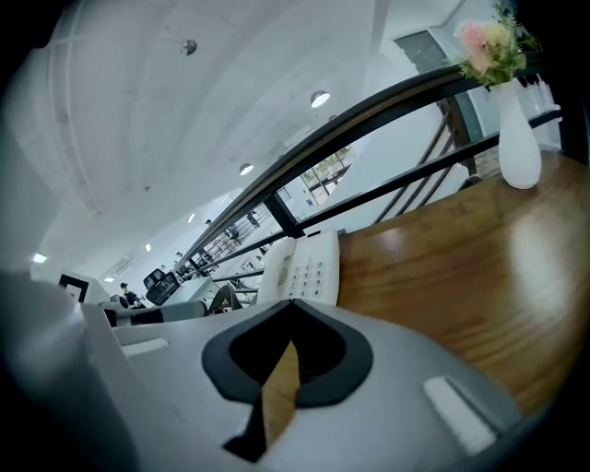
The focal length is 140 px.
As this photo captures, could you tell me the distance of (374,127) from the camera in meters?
0.352
